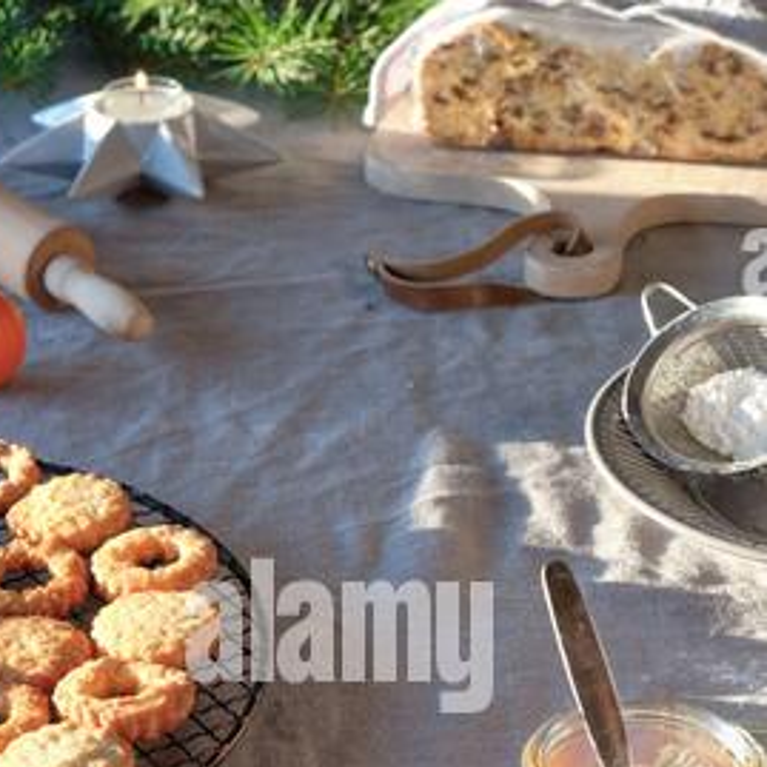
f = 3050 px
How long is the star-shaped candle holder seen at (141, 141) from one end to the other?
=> 0.14m
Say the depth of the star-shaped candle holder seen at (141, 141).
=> 1.61m
